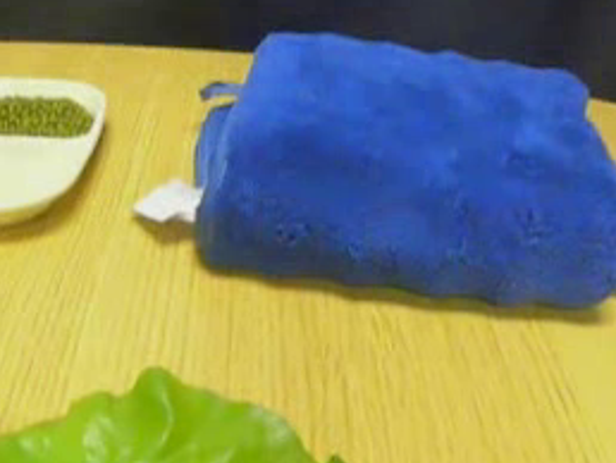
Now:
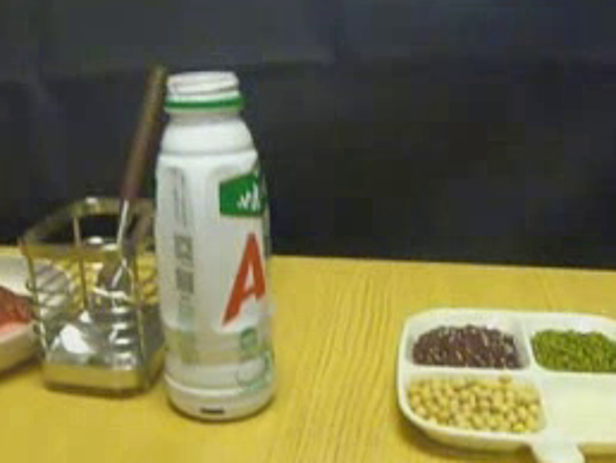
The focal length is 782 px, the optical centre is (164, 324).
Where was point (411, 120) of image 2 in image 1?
out of view
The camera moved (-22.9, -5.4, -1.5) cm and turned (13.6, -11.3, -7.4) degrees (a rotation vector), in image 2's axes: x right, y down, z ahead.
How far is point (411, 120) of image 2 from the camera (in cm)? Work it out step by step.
Same point in image 1: out of view, so can't triangulate
Estimated depth ≈ 66.6 cm
